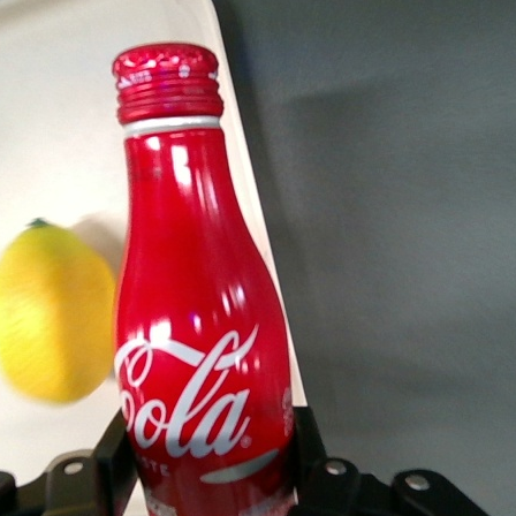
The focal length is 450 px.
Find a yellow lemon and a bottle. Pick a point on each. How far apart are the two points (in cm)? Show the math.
Yellow lemon: at (53, 286), depth ≈ 17.9 cm
Bottle: at (202, 363), depth ≈ 11.5 cm
Gap in the image plane ≈ 6.8 cm
Depth gap = 17.9 - 11.5 = 6.4 cm
Total distance = √(gap in the image plane² + depth gap²) = √(6.8² + 6.4²) = 9.3 cm
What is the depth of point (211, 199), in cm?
11.5
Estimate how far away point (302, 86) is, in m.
0.194
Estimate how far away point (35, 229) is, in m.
0.192
